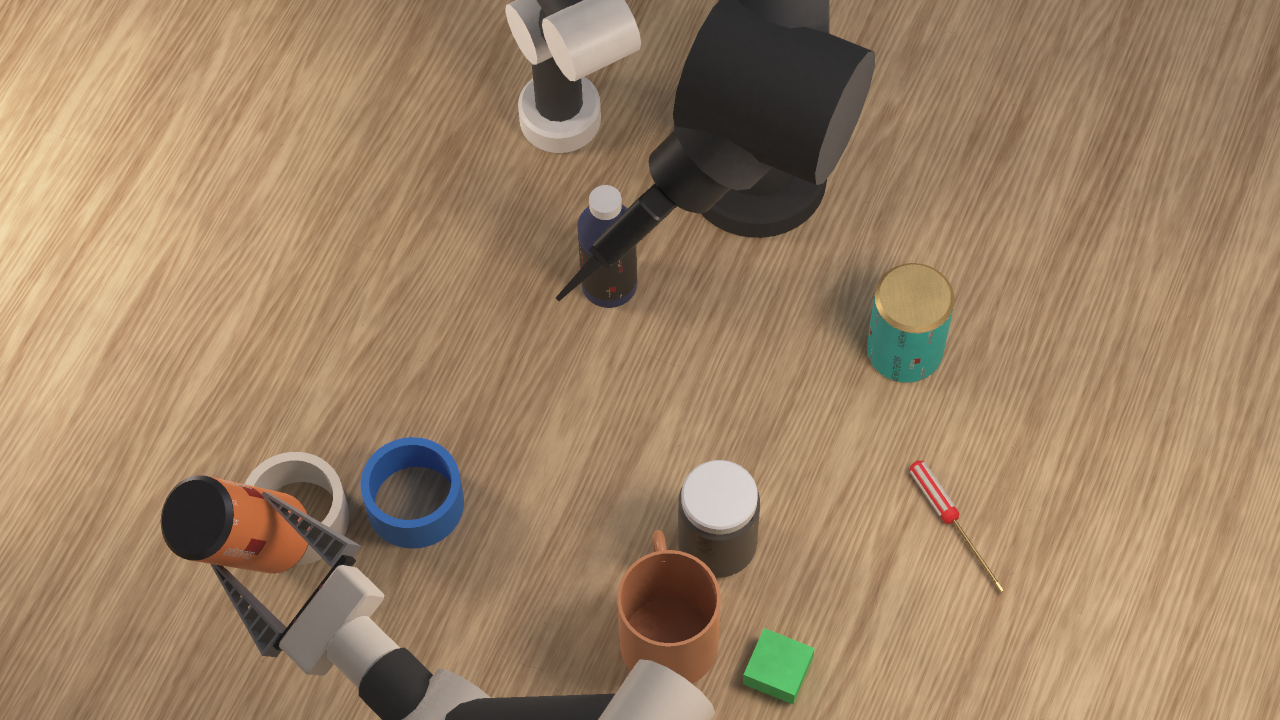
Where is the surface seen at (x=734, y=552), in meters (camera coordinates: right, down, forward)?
(0.085, 0.173, 2.135)

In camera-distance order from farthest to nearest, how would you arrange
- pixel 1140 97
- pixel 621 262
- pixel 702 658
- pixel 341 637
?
1. pixel 1140 97
2. pixel 621 262
3. pixel 702 658
4. pixel 341 637

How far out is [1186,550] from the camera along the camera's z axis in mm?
2194

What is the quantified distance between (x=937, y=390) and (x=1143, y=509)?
0.733 feet

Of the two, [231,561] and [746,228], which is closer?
[231,561]

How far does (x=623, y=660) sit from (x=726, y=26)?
2.192 ft

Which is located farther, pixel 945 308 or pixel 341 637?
pixel 945 308

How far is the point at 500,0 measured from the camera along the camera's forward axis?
2.491m

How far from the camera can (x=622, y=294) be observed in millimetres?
2303

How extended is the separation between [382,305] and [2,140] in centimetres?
44.3

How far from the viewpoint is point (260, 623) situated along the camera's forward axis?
6.074 feet

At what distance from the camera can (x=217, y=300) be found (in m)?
2.329

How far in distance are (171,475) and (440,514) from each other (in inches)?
10.75

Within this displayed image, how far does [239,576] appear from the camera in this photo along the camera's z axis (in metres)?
2.194

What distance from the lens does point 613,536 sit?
2208mm

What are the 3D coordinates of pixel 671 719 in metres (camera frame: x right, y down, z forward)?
(0.022, 0.248, 1.635)

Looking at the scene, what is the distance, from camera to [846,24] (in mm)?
2471
